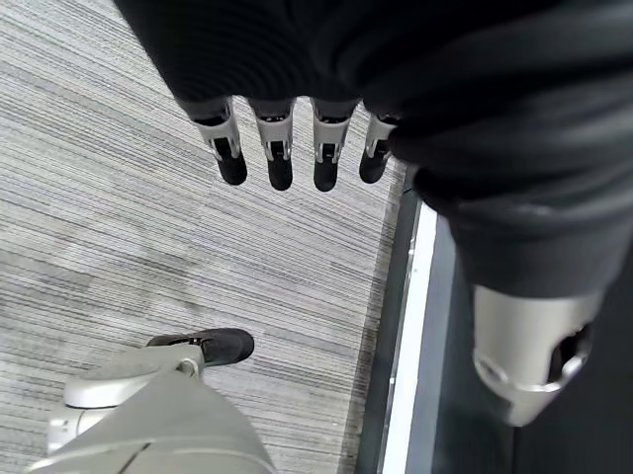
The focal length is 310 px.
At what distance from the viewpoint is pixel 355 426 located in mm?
690

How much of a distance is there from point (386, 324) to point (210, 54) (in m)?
0.662

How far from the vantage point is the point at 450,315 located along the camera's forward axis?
0.658 m

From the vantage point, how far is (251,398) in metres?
0.612

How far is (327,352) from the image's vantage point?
69.1 cm

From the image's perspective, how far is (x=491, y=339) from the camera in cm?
6.9

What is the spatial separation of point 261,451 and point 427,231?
59.7 cm

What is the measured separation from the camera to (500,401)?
0.086 m

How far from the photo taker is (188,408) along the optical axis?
16.7 centimetres

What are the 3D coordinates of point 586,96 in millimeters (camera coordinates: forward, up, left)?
(39, 20, -33)

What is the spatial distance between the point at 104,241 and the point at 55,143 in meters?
0.195

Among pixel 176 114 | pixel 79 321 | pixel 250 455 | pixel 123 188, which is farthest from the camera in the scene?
pixel 176 114

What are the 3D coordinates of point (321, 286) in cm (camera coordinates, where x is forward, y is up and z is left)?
(71.1, -7.2, 0.1)

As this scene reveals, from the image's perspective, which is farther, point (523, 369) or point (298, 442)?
point (298, 442)

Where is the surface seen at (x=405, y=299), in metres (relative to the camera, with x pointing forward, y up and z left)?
(0.621, -0.088, -0.166)

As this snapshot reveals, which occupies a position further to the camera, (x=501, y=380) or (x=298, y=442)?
(x=298, y=442)

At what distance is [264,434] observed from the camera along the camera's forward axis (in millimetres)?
610

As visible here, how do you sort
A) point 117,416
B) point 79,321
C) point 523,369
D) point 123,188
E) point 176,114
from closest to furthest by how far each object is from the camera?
1. point 523,369
2. point 117,416
3. point 79,321
4. point 123,188
5. point 176,114

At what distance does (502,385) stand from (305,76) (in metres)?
0.089

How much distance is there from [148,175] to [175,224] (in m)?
0.108

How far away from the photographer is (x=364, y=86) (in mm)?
59

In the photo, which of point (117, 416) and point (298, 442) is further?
point (298, 442)

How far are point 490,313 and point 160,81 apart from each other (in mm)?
787
